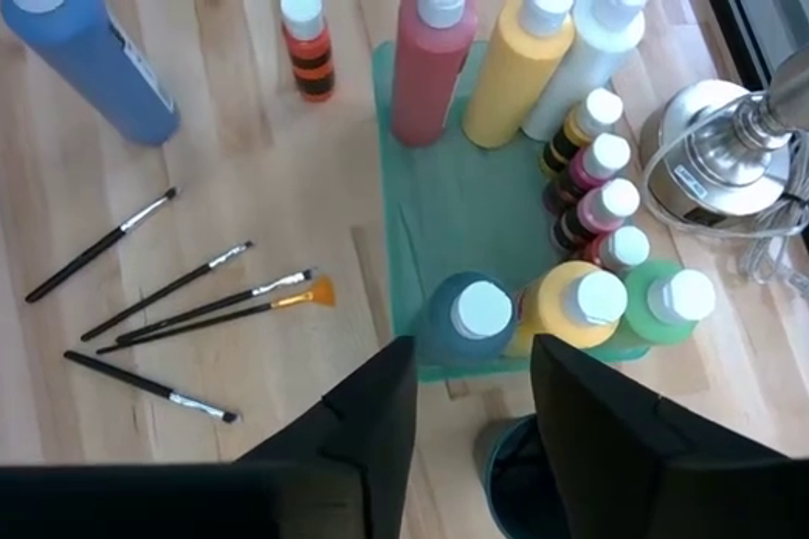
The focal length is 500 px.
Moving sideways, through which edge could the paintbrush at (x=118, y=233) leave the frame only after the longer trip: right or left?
Right

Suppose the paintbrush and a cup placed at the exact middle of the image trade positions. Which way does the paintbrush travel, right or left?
Right

